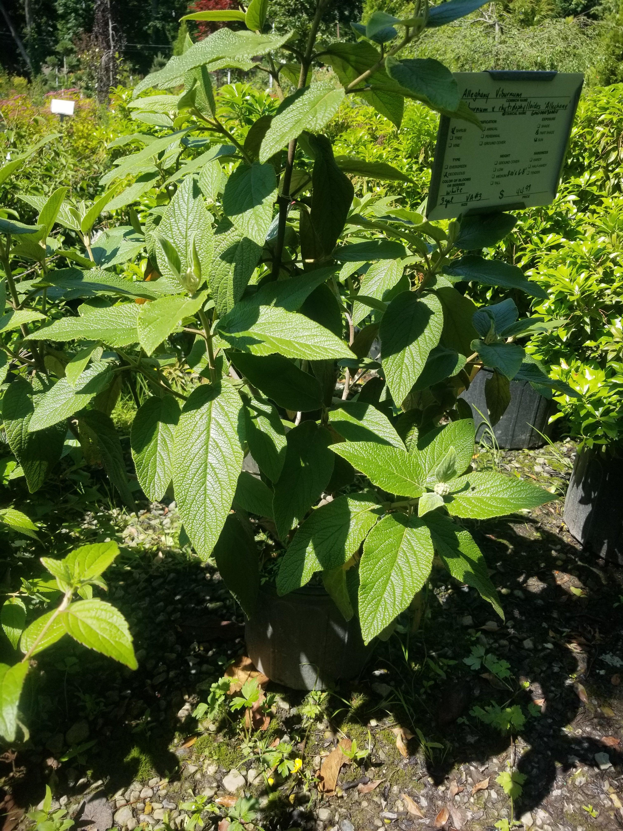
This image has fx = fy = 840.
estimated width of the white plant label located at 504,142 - 0.3 metres
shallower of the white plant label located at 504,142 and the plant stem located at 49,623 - the plant stem
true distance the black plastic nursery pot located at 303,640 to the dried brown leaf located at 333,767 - 0.2 metres
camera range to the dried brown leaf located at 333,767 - 1.4 metres
